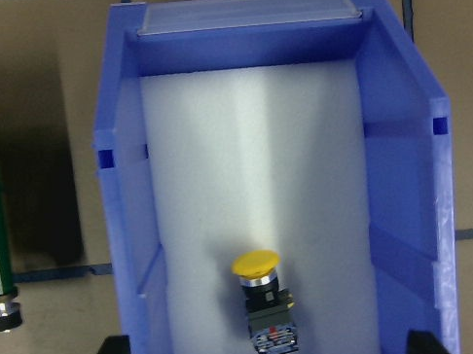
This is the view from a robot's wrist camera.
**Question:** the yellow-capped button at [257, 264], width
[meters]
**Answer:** 0.035

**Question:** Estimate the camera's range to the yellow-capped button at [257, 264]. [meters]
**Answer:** 0.351

